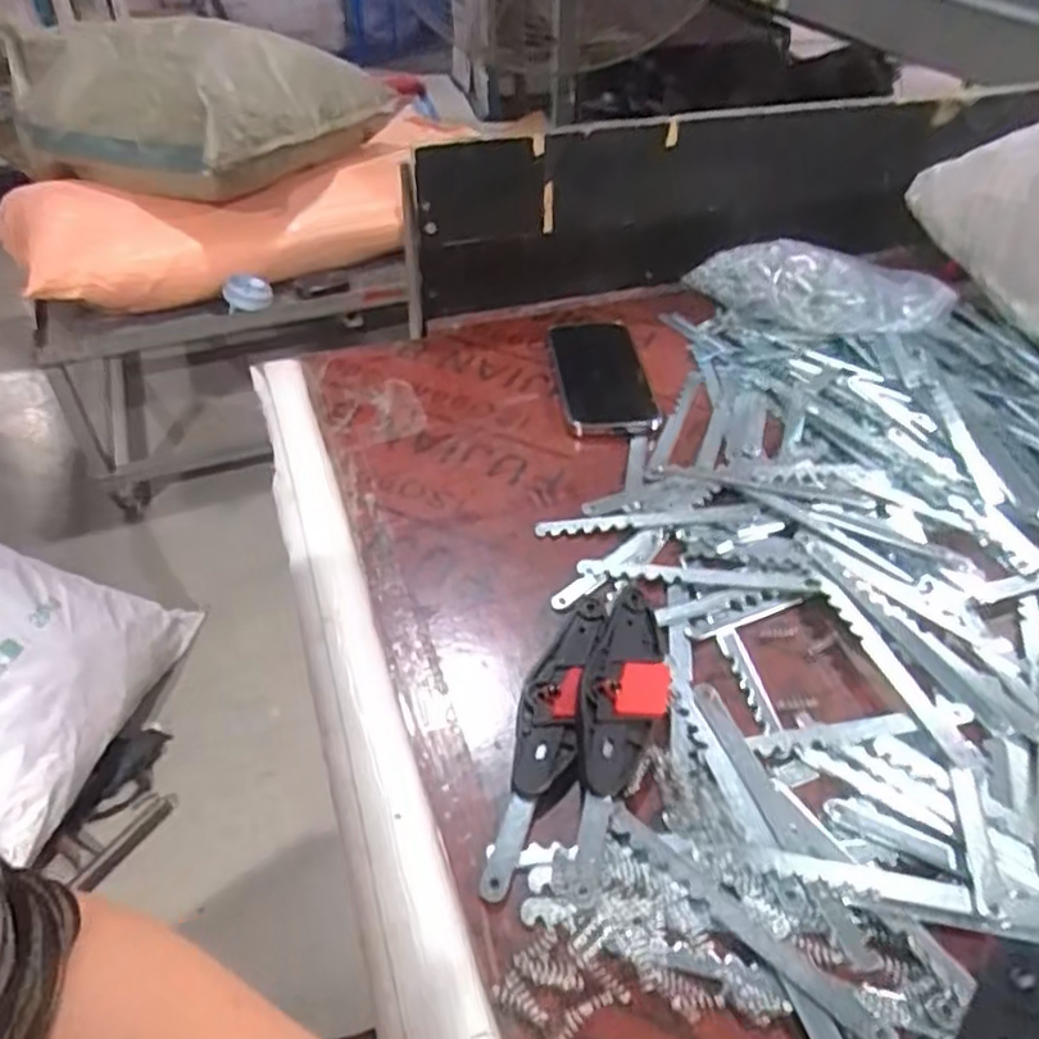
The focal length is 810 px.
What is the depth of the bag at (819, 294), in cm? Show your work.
Edge pixels: (702, 262), (936, 322)
Real span ≈ 20.9 cm
Span in pixels = sqrt((936 - 702)^2 + (322 - 262)^2) = 242 px
Depth = focal length * real span / span in pixels = 810 * 20.9 / 242 = 70.0 cm
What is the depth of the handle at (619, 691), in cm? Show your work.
Edge pixels: (640, 589), (611, 799)
Real span ≈ 11.1 cm
Span in pixels = sqrt((640 - 611)^2 + (799 - 589)^2) = 212 px
Depth = focal length * real span / span in pixels = 810 * 11.1 / 212 = 42.4 cm
